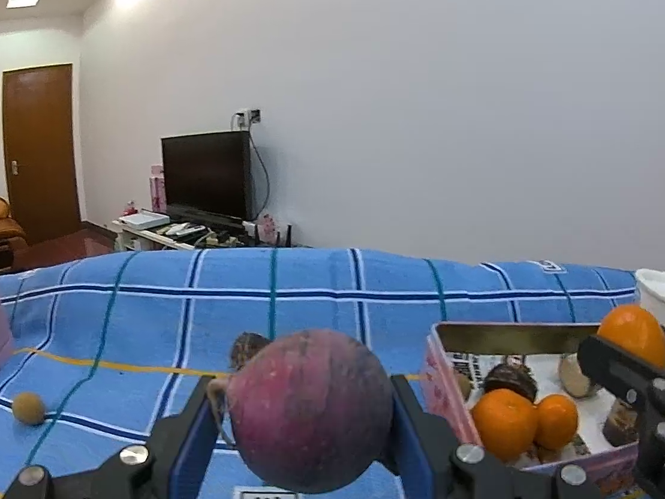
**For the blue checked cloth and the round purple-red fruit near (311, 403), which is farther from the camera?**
the blue checked cloth

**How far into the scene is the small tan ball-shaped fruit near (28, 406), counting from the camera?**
0.199 metres

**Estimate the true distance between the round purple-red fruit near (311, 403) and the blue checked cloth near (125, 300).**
0.288 metres

